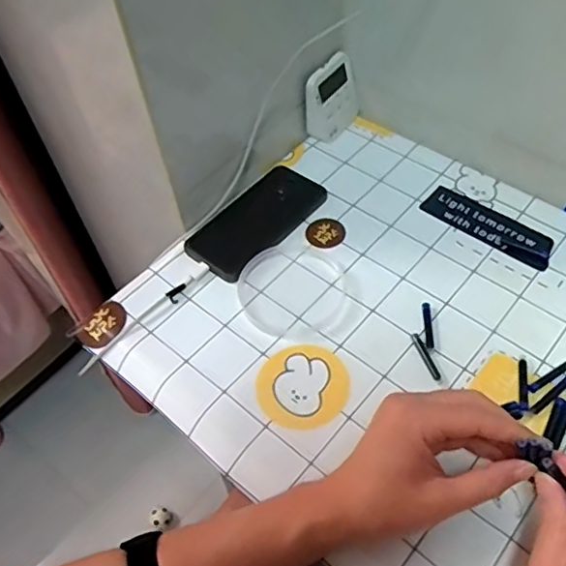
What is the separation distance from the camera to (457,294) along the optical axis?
54.1 centimetres

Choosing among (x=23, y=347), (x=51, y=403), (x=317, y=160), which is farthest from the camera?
(x=51, y=403)

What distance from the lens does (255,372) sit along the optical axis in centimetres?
50.5

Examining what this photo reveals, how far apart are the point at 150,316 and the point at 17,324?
65.4 cm

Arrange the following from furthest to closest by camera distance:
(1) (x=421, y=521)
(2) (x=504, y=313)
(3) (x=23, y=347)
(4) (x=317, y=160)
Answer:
(3) (x=23, y=347) → (4) (x=317, y=160) → (2) (x=504, y=313) → (1) (x=421, y=521)

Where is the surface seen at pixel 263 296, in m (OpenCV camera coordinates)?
(-0.018, 0.013, 0.553)

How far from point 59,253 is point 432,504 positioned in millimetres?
912

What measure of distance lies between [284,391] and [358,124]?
1.212ft

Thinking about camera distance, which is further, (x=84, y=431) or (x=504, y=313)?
(x=84, y=431)

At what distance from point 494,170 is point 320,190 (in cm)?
19.0

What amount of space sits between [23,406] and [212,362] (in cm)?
106.4

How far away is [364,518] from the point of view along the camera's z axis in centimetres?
37.2

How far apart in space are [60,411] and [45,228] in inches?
22.74

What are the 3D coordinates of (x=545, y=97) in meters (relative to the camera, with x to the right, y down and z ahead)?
(0.249, -0.176, 0.547)

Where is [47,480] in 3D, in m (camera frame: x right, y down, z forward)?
(-0.586, 0.493, 1.448)

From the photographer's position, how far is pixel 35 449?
4.694 ft

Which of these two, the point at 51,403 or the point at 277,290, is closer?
the point at 277,290

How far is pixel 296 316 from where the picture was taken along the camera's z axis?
536 millimetres

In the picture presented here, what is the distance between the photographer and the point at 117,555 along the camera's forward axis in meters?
0.380

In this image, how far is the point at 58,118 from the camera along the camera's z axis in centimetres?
81.1

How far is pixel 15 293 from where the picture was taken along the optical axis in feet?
3.427

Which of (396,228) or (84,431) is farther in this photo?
(84,431)

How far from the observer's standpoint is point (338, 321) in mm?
529
